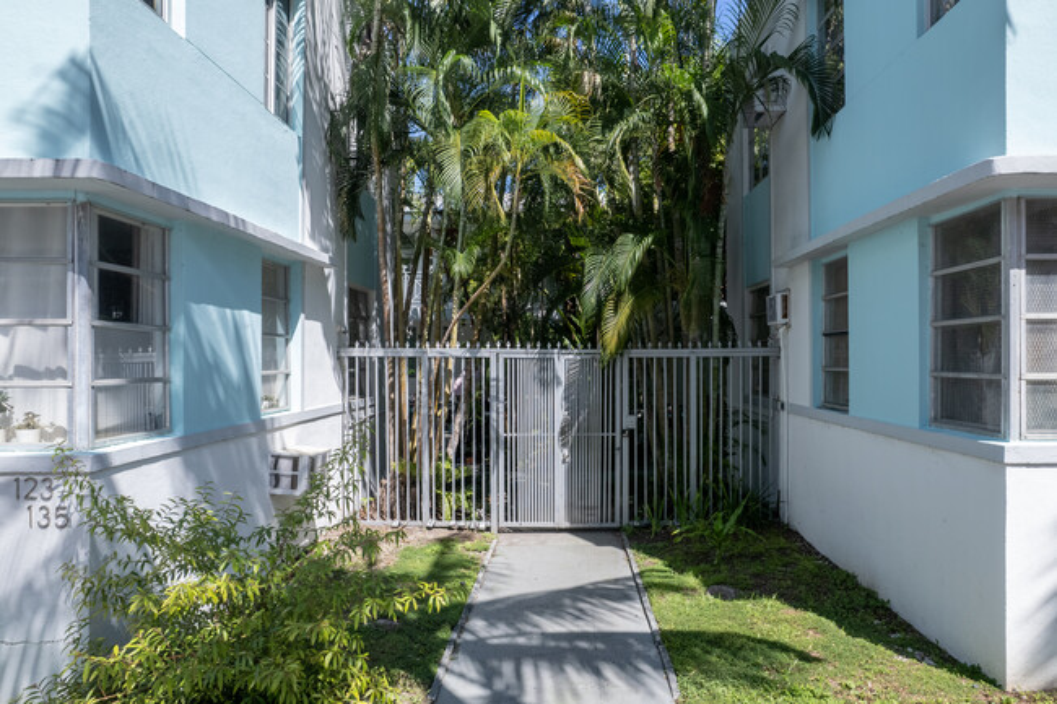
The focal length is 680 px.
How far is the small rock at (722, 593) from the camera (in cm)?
601.6
